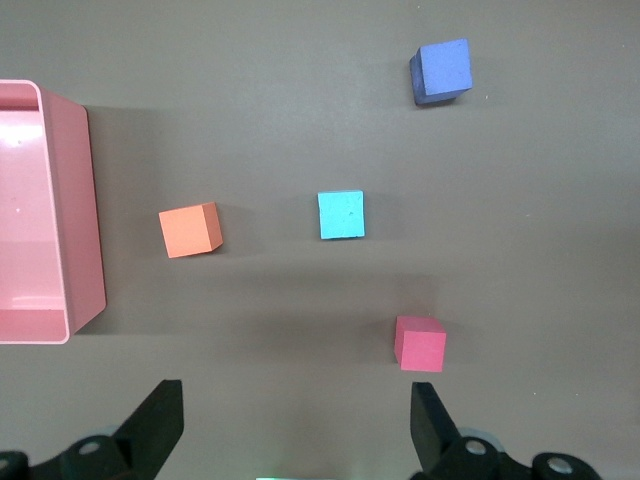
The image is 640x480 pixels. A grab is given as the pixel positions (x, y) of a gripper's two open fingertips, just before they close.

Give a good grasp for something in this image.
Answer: [[190, 200], [197, 256]]

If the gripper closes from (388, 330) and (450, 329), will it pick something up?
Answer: Yes

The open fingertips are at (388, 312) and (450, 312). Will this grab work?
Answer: No

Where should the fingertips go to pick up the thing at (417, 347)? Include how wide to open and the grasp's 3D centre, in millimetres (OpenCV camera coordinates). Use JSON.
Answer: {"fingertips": [[390, 334], [445, 354]], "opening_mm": 87, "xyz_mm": [138, 146, 563]}

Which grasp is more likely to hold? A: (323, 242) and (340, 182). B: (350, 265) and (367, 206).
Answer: A

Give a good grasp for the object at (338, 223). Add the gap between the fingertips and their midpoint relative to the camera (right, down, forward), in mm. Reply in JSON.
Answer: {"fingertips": [[312, 214], [368, 211]], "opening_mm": 77, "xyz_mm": [24, -43, 534]}

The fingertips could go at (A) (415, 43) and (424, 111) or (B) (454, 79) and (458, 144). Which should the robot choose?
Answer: A

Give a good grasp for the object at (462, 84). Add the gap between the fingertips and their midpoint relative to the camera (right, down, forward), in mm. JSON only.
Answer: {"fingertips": [[406, 81], [472, 69]], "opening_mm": 87, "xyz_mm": [150, -218, 498]}

